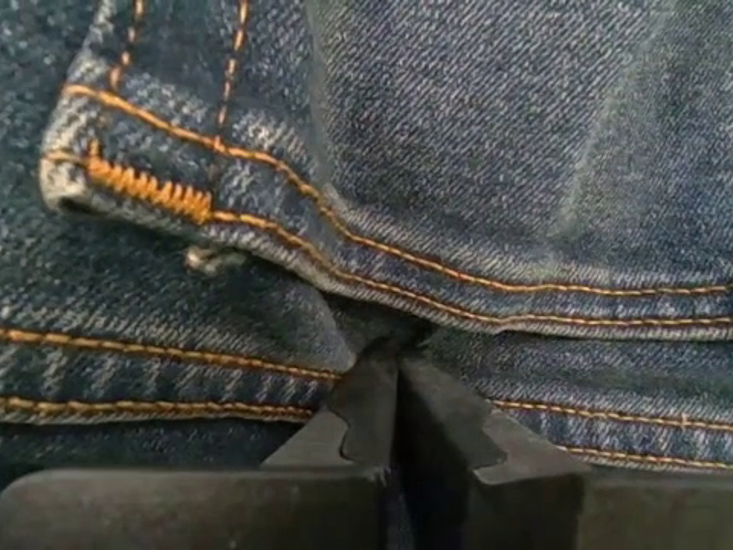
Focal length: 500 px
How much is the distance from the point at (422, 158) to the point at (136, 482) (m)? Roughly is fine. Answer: 0.08 m
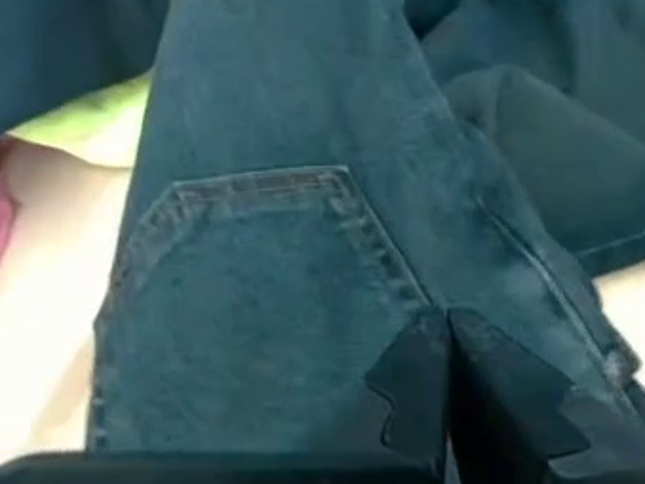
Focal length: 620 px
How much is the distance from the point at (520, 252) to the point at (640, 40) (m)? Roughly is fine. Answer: 0.20 m
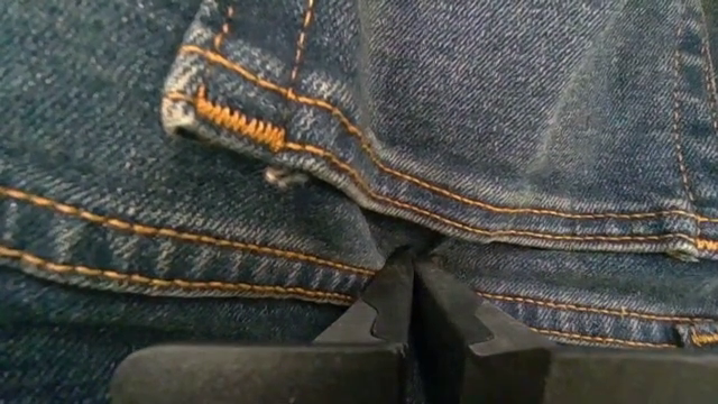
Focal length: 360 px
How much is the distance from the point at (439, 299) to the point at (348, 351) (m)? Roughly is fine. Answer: 0.04 m
